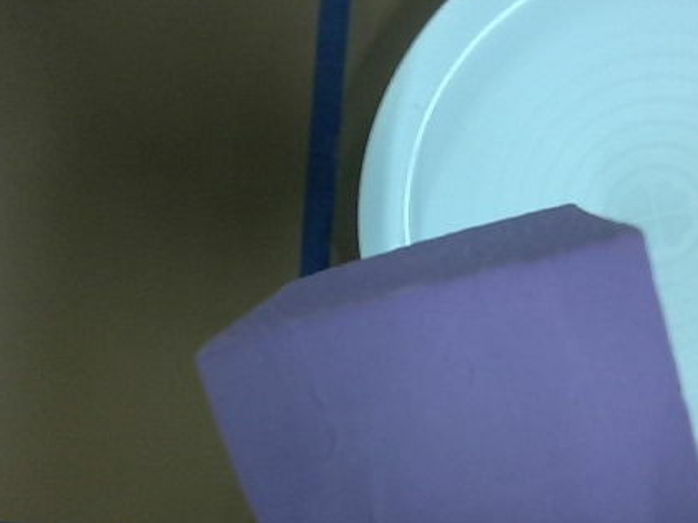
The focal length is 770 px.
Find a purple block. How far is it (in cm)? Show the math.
Pixel: (468, 429)
Edges: (255, 518), (685, 408)
Size in the image = √((685 − 255)² + (518 − 408)²) = 444 px
Actual size ≈ 6.4 cm
Distance from the camera = focal length × actual size ÷ size in the image = 770 × 6.4 ÷ 444 = 11.1 cm
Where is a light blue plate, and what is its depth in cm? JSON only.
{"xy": [659, 181], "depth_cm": 24.2}
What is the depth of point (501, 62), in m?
0.237
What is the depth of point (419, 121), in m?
0.239
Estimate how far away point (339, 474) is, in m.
0.110
